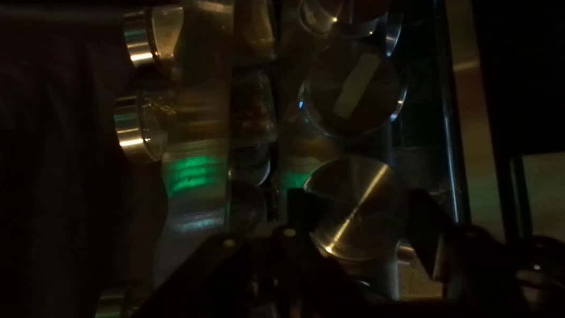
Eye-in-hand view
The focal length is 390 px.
1. Find the distance between the rack seen at [199, 128] and the bottle seen at [354, 205]. I need it in millimetres. Digits only.
96
2. Which is at a greater distance from the camera, the rack seen at [199, 128] or the bottle seen at [354, 205]?
rack
3. Which is closer to the camera if you compare the spot at [323, 67] and the spot at [147, 98]?
spot at [323, 67]
4. depth of the spot at [167, 77]
I need it in millimetres. Digits only.
243
5. Is the spot at [346, 62] farther from the camera than the spot at [64, 27]? Write 1 for yes and 0 for no.
0
6. I want to know how far the spot at [167, 77] is from the spot at [130, 267]. I need it in millimetres. Digits only.
318
7. Is the spot at [130, 267] in excess of 200 millimetres from the lens? Write 1 for yes and 0 for no.
1
8. Could you estimate how far the spot at [84, 13] is from the camera (millimetres)? Digits only.
408
